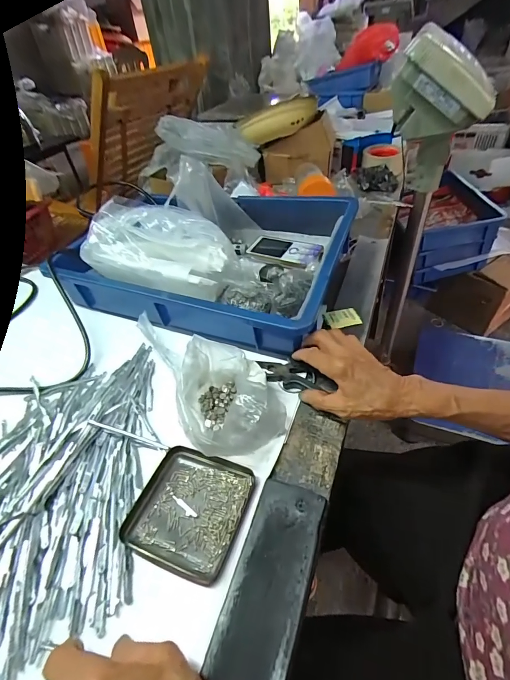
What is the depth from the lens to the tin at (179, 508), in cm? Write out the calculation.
Edges: (215, 457), (163, 569)
Real span across the line of sight ≈ 11.3 cm
Span in pixels = sqrt((215 - 163)^2 + (569 - 457)^2) = 123 px
Focal length ≈ 350 px
Distance = focal length * real span / span in pixels = 350 * 11.3 / 123 = 32.2 cm
